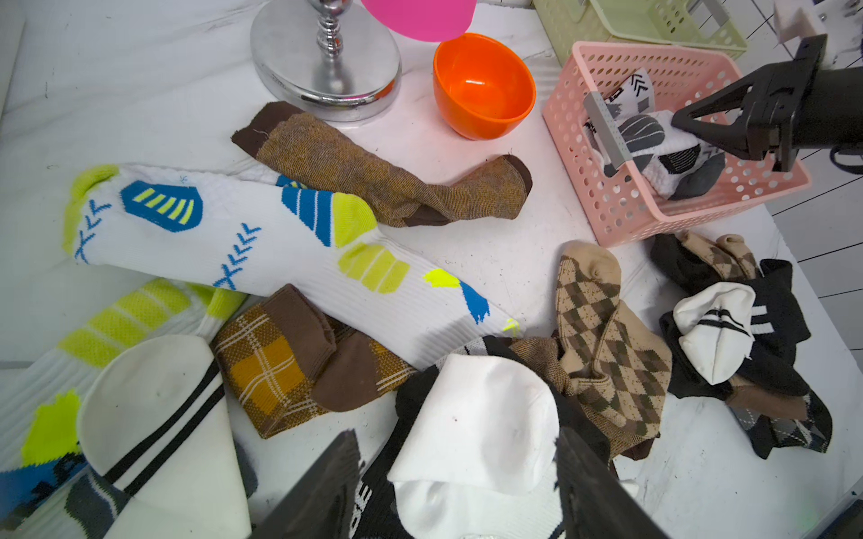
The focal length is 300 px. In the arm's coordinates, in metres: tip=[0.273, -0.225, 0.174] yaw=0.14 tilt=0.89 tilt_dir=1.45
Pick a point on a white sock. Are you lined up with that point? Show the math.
White sock: at (714, 315)
Going straight down, the gripper lands at: (385, 416)
Error right in the image ≈ 0.312 m
Error up in the image ≈ 0.082 m
Image right, in the arm's axes = (cos(yaw), sin(yaw)) = (cos(0.14), sin(0.14)) = (0.990, 0.140)
Image up, in the arm's axes = (-sin(yaw), cos(yaw)) = (-0.140, 0.990)
Move = error right × image right + error up × image up = 0.312 × (0.990, 0.140) + 0.082 × (-0.140, 0.990) = (0.297, 0.125) m
New position = tip + move = (0.273, -0.225) + (0.297, 0.125) = (0.570, -0.100) m
Distance to move = √(0.297² + 0.125²) = 0.322 m
Lined up (within 0.02 m)? 0.322 ≥ 0.02, so no
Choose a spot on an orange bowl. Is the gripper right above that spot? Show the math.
Orange bowl: at (483, 81)
Going straight down, the gripper lands at: (385, 416)
Error right in the image ≈ 0.085 m
Error up in the image ≈ 0.328 m
Image right, in the arm's axes = (cos(yaw), sin(yaw)) = (cos(0.14), sin(0.14)) = (0.990, 0.140)
Image up, in the arm's axes = (-sin(yaw), cos(yaw)) = (-0.140, 0.990)
Move = error right × image right + error up × image up = 0.085 × (0.990, 0.140) + 0.328 × (-0.140, 0.990) = (0.038, 0.337) m
New position = tip + move = (0.273, -0.225) + (0.038, 0.337) = (0.311, 0.112) m
Distance to move = √(0.038² + 0.337²) = 0.339 m
Lined up (within 0.02 m)? 0.339 ≥ 0.02, so no
